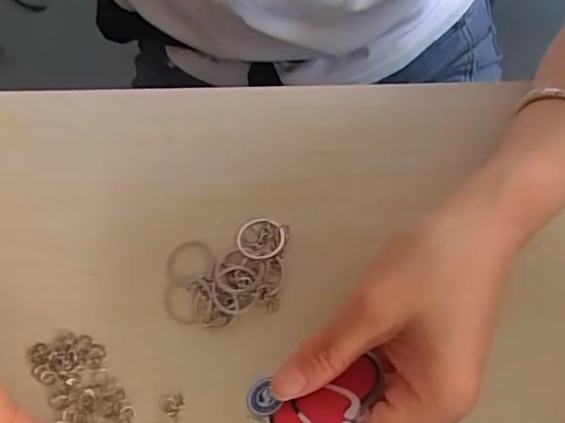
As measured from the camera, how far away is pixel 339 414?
0.212m

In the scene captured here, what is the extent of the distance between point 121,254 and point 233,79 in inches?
8.42

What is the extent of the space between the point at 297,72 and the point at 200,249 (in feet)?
0.682

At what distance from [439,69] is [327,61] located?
124mm

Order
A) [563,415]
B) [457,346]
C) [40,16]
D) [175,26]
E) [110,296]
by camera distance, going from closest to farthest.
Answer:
[457,346] < [563,415] < [110,296] < [175,26] < [40,16]

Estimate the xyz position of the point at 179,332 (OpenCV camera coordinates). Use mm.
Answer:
(-52, 62, 287)

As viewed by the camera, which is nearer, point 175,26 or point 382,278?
point 382,278

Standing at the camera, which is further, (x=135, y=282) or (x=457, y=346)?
(x=135, y=282)

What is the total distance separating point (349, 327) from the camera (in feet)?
0.692

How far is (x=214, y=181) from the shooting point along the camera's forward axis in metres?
0.303

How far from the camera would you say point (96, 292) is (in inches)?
11.82

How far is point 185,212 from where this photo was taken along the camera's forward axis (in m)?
0.302

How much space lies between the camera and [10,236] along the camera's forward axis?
1.036 feet

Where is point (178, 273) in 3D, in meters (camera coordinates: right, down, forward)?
(-0.054, 0.033, 0.296)

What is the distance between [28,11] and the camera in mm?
1207

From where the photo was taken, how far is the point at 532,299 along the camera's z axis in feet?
0.919

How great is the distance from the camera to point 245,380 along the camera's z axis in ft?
0.907

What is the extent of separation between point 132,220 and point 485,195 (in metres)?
0.188

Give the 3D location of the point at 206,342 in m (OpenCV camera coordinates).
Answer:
(-0.038, 0.067, 0.284)

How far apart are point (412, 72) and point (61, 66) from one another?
97.4 cm

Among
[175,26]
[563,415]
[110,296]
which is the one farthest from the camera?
[175,26]

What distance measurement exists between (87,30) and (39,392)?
3.671 feet

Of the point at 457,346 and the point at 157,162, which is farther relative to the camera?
the point at 157,162
